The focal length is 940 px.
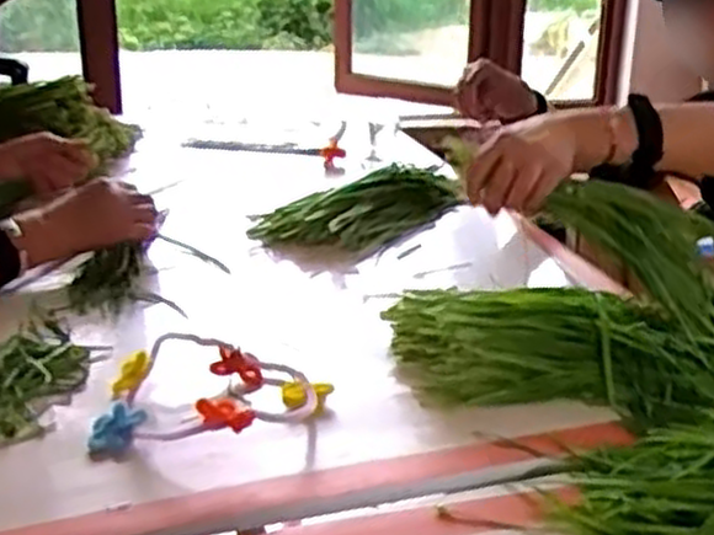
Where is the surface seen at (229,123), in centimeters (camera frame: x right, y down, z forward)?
(-20.6, -23.4, 152.5)

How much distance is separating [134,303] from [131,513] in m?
0.353

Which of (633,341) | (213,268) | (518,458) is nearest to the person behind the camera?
(518,458)

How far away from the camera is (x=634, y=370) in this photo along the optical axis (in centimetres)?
78.8

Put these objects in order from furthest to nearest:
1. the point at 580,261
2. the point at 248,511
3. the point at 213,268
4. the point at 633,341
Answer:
the point at 580,261, the point at 213,268, the point at 633,341, the point at 248,511

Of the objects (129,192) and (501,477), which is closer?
(501,477)

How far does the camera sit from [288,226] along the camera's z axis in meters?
1.098

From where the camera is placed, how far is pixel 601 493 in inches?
25.26

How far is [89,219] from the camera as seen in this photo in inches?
39.59

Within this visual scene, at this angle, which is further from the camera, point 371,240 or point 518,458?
point 371,240

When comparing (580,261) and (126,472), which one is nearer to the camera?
(126,472)

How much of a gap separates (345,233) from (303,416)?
40.3 centimetres

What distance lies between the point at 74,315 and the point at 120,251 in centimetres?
11.6

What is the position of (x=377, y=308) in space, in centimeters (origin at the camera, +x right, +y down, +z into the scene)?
(2.1, 4.1, 95.3)

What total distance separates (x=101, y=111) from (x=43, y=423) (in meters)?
0.655

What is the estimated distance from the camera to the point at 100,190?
104.0 centimetres

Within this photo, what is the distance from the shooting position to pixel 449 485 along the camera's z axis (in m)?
0.689

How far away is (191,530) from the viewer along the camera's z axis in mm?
637

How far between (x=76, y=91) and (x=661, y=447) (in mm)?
926

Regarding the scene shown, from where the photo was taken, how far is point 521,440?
0.734 metres

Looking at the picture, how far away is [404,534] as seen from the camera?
24.80 inches

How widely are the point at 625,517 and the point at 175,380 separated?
0.379 meters

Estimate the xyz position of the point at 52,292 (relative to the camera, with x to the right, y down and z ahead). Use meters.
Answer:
(-0.309, 0.025, 0.966)
